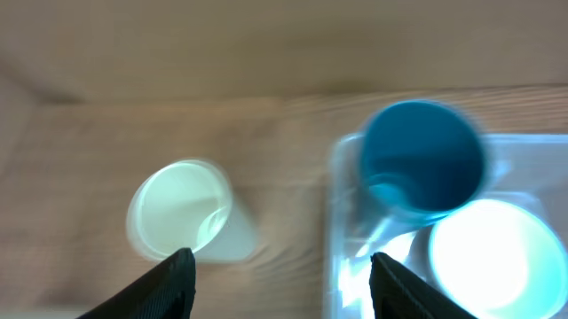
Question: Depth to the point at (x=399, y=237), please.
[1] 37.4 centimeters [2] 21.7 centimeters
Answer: 1

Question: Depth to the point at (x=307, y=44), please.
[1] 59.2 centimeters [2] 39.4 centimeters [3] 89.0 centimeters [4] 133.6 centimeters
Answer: 2

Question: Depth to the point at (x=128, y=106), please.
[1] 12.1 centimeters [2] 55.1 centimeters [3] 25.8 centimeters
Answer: 2

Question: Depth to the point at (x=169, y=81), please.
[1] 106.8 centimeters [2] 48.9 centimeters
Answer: 2

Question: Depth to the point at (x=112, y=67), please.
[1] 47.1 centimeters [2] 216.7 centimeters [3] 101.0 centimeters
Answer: 1

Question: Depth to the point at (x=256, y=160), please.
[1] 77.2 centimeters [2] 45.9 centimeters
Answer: 2

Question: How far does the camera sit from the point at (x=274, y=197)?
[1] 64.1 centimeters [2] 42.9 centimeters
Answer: 2

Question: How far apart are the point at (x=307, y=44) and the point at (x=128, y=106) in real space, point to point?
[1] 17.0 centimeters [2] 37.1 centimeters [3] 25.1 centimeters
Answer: 2

